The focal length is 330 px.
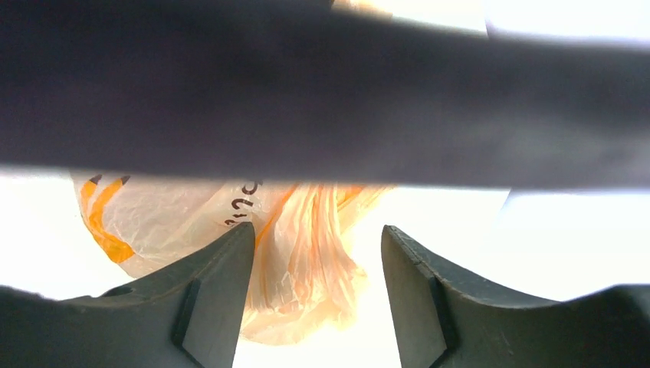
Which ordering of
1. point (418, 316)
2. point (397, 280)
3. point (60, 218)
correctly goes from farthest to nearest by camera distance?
1. point (60, 218)
2. point (397, 280)
3. point (418, 316)

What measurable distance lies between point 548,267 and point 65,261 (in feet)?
2.24

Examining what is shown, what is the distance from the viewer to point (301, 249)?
143 millimetres

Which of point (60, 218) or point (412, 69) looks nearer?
point (412, 69)

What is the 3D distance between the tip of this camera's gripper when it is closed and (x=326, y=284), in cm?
2.6

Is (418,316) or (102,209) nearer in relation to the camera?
(418,316)

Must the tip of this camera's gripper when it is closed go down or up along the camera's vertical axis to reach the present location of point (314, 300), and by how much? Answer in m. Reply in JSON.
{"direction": "down", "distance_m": 0.033}

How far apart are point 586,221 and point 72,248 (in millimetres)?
771

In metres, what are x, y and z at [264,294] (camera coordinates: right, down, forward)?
(-0.025, 0.047, 0.141)

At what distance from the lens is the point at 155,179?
0.15m

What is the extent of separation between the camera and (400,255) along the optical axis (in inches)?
4.06

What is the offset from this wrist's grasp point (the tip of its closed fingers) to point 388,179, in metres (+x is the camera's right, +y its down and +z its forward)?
(0.035, -0.020, 0.015)

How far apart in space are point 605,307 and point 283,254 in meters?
0.12

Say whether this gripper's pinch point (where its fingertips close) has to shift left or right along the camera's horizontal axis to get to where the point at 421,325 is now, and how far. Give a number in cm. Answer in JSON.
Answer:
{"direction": "right", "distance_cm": 2.8}

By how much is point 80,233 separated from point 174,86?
6.90 inches

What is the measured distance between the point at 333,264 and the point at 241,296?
0.04 metres

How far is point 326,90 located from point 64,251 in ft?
0.74

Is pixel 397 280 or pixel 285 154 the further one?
pixel 285 154

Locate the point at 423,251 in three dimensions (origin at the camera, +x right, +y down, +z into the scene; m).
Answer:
(0.030, 0.021, 0.100)

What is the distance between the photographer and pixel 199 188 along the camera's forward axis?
0.15 m

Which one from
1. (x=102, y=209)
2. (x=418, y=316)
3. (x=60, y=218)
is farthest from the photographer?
(x=60, y=218)

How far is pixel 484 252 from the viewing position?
0.64 meters

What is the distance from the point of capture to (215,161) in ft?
0.48

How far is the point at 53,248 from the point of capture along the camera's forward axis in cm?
22.9

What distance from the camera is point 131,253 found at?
0.525ft

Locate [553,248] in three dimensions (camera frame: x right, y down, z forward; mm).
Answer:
(421, 118, 601)

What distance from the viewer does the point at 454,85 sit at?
0.491 feet
